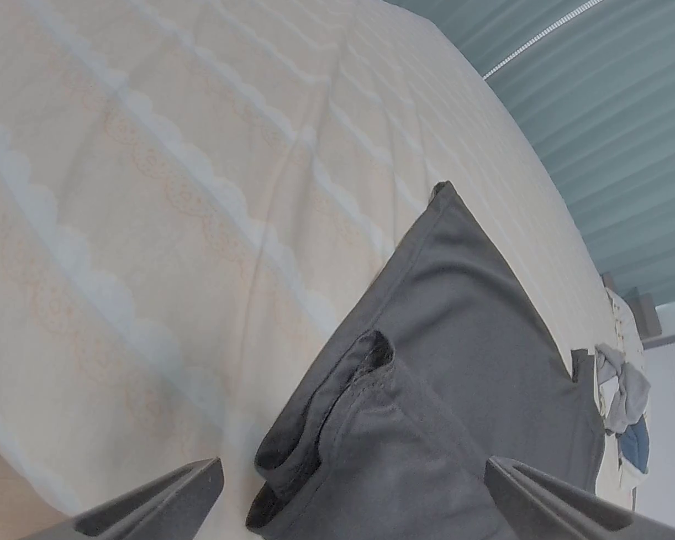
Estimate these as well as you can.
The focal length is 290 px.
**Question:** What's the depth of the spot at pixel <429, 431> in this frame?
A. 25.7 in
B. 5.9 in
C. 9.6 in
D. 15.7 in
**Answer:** B. 5.9 in

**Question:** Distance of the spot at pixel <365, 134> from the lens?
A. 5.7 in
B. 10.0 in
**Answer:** B. 10.0 in

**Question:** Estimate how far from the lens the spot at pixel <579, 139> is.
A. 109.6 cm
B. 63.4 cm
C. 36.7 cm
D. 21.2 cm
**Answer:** A. 109.6 cm

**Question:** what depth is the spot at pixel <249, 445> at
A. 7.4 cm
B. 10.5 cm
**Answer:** B. 10.5 cm

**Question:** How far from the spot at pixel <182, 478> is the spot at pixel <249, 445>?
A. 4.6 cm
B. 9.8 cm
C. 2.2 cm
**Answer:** A. 4.6 cm

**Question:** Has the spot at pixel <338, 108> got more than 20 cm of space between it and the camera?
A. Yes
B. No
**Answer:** A. Yes

